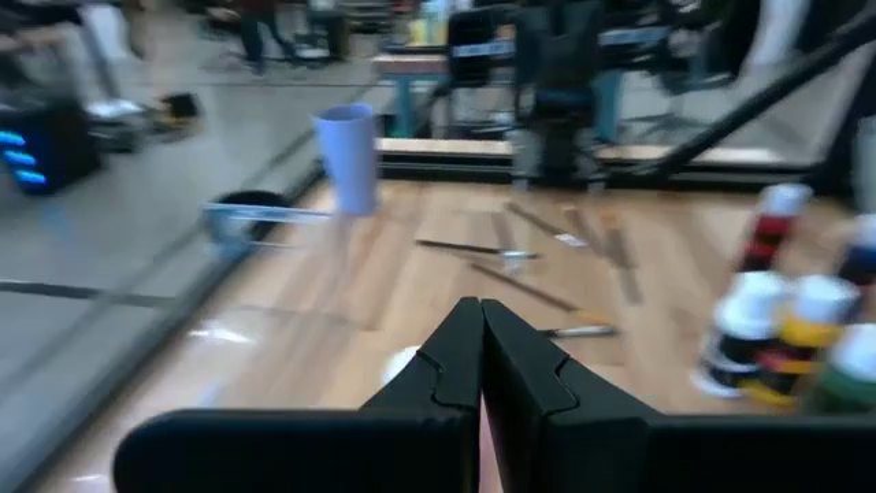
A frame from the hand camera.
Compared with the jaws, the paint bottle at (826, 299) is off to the right.
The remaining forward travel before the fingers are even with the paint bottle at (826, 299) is sixteen centimetres.
